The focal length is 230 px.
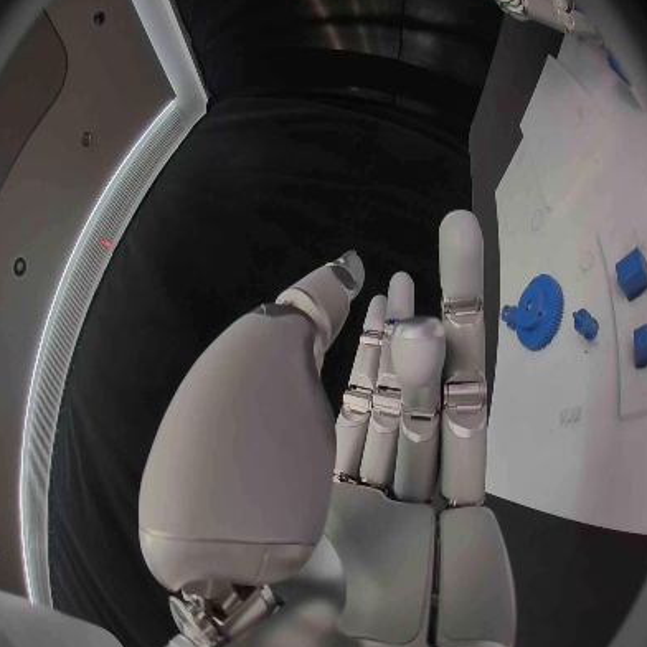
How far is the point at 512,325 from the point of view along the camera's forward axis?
0.196 metres

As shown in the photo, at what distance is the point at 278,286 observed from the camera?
65.9cm

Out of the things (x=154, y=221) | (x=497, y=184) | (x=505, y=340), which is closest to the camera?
(x=505, y=340)

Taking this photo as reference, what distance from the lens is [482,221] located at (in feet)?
1.159

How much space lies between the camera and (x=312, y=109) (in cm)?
92.8

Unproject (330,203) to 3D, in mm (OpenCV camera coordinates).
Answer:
(26, -317, 706)

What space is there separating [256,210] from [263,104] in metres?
0.789

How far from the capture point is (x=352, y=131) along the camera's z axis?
808 millimetres

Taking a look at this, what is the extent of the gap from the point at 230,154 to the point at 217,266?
0.595 m

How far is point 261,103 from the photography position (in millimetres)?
1107

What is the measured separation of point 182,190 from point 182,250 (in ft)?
1.345

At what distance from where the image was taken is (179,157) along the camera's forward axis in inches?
47.36

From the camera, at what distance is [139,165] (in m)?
1.151

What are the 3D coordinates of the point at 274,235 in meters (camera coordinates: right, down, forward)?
(-0.161, -0.239, 0.722)

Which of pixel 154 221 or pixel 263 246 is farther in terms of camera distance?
pixel 154 221

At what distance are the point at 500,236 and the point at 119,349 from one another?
52.90 inches

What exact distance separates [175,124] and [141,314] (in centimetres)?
138.1

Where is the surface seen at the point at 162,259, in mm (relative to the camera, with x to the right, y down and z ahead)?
(-738, -253, 864)

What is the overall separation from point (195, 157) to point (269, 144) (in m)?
0.581

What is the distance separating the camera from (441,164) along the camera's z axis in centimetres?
72.9

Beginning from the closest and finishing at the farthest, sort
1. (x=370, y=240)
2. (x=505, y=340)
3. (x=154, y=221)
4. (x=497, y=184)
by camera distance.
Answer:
(x=505, y=340)
(x=497, y=184)
(x=370, y=240)
(x=154, y=221)

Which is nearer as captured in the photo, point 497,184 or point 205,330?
point 497,184

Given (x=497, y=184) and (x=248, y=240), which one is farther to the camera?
(x=248, y=240)
